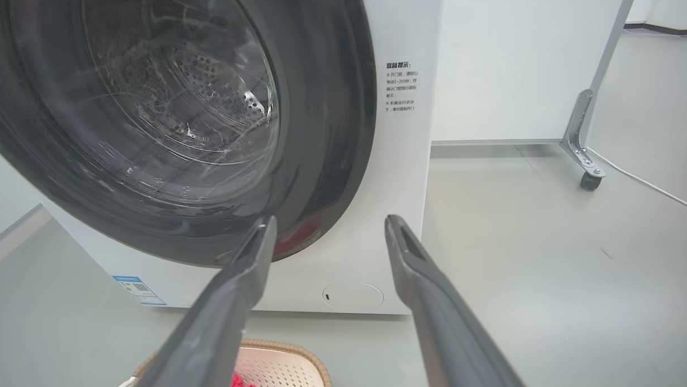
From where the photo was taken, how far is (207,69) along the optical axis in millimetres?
301

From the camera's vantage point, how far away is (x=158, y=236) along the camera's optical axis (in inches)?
14.62

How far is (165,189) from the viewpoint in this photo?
14.34 inches

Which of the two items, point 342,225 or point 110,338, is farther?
point 110,338

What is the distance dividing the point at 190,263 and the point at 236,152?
17.5 centimetres

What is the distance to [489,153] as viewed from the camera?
969 millimetres

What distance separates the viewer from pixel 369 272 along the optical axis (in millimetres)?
428

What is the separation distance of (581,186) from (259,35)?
37.46 inches

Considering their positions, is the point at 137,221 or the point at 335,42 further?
the point at 137,221

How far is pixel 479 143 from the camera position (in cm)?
93.7

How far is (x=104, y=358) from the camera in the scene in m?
0.523

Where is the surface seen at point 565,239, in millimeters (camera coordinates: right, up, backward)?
(528, -110, -649)

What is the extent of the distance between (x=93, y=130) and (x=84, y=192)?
0.086m

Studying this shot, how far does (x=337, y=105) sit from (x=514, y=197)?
739 millimetres

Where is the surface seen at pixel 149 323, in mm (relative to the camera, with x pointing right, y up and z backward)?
(-424, -284, -580)

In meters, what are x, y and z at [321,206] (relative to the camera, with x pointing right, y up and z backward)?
(-0.024, -0.015, -0.303)

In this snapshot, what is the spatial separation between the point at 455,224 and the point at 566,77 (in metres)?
0.524

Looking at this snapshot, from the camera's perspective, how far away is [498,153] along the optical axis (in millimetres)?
965

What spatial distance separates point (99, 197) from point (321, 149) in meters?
0.322

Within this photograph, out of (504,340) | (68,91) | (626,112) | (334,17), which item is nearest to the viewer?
(334,17)

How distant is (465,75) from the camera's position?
2.585ft

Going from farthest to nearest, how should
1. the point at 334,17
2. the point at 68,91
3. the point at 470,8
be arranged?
the point at 470,8 > the point at 68,91 > the point at 334,17

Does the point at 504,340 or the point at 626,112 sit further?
the point at 626,112
